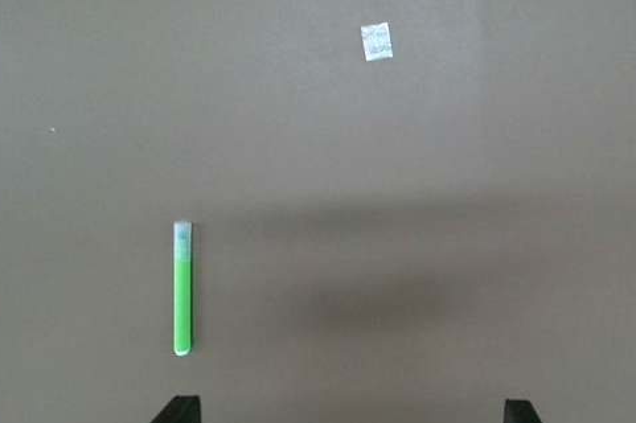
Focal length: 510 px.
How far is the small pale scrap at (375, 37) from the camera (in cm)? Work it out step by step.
Physical size ≈ 3.1 cm
Edges: (374, 24), (379, 60)
Size in pixels = sqrt((379 - 374)^2 + (60 - 24)^2) = 36 px
Depth = focal length * physical size / size in pixels = 510 * 3.1 / 36 = 43.9 cm
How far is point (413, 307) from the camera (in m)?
0.495
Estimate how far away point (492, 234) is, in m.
0.481
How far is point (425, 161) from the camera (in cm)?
46.7
